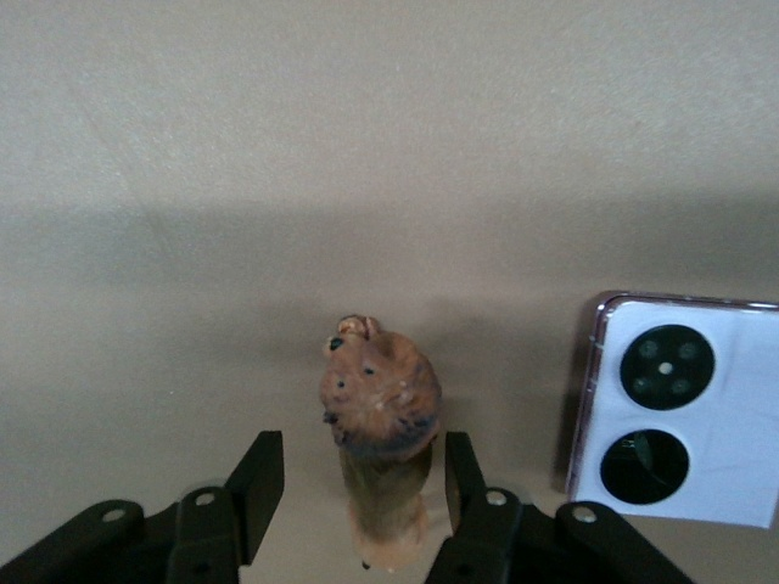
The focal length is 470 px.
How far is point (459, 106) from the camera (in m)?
0.16
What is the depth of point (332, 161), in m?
0.17
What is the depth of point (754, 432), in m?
0.16
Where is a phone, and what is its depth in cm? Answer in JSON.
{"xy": [677, 434], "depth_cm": 16.5}
